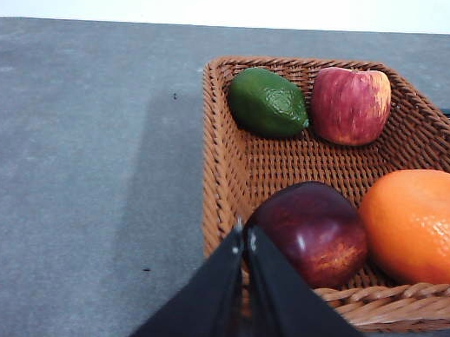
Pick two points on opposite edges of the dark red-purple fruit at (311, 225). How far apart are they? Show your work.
Real size ≈ 5.9 cm
Endpoints: (278, 191), (356, 271)
Size in pixels = √((356 − 278)² + (271 − 191)²) = 112 px
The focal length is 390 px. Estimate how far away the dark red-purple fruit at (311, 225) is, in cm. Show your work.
Depth = focal length × real size / size in pixels = 390 × 5.9 / 112 = 20.5 cm
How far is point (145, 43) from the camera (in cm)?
60.7
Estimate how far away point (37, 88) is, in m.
0.457
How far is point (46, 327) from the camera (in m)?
0.218
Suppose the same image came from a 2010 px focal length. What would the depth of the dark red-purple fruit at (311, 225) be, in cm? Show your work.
Depth = focal length × real size / size in pixels = 2010 × 5.9 / 112 = 105.9 cm
